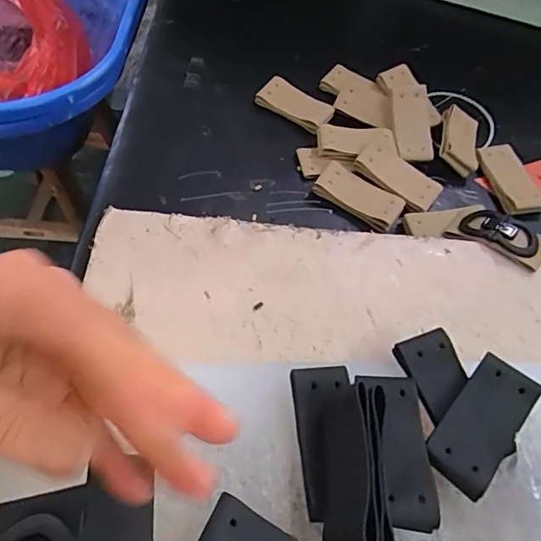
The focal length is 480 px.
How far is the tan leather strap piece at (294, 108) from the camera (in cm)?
40.5
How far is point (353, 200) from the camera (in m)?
0.353
